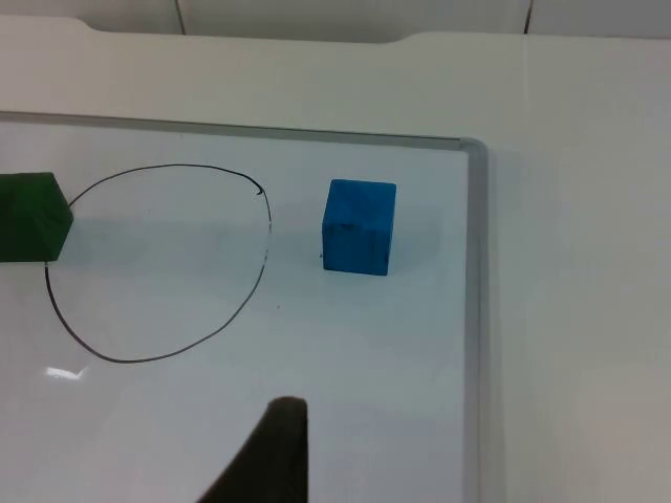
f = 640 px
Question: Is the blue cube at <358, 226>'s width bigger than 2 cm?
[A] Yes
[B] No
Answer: A

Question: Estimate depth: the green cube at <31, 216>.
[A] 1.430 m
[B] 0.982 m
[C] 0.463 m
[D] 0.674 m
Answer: C

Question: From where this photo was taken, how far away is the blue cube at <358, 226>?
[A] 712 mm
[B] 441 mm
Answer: B

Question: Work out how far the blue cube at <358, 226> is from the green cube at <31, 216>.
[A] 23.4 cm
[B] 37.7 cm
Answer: A

